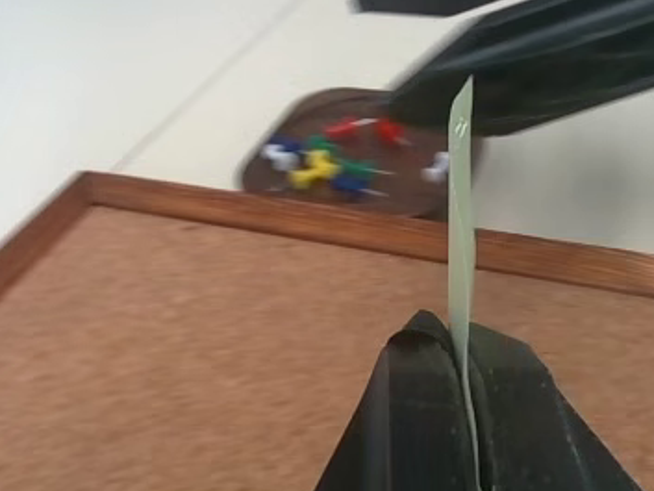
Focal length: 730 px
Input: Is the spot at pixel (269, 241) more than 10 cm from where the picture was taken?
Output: yes
